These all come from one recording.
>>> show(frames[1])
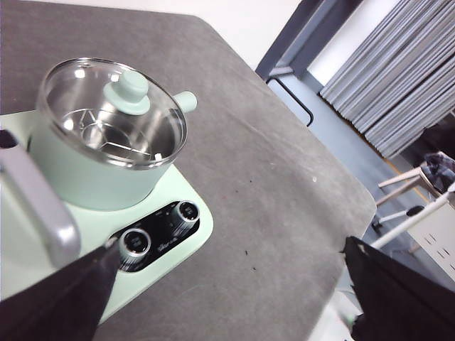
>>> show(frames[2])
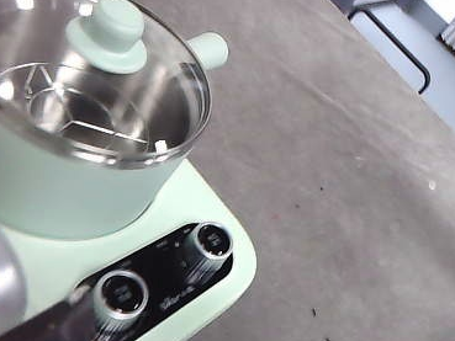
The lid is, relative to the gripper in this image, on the left.
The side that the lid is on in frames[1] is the left.
